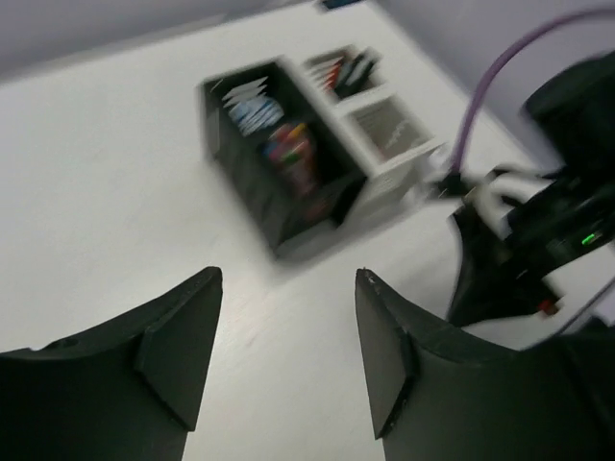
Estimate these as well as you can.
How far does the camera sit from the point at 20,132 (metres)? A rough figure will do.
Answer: Around 0.49 metres.
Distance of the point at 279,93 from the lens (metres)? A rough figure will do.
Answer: 0.46 metres, roughly.
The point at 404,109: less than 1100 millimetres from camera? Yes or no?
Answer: Yes.
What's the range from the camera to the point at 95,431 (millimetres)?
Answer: Roughly 65 millimetres.
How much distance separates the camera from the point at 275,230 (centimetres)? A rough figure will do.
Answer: Looks like 44 centimetres.
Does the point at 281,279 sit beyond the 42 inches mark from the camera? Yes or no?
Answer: No.
